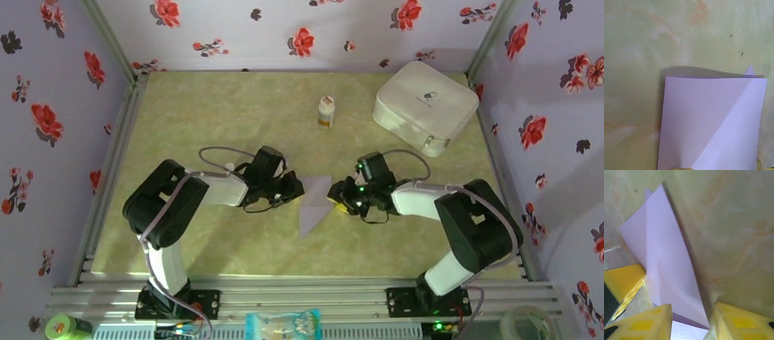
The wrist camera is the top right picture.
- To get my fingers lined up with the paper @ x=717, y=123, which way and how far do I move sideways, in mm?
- 21 mm to the right
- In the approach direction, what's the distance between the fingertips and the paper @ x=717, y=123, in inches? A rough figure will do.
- 1 in
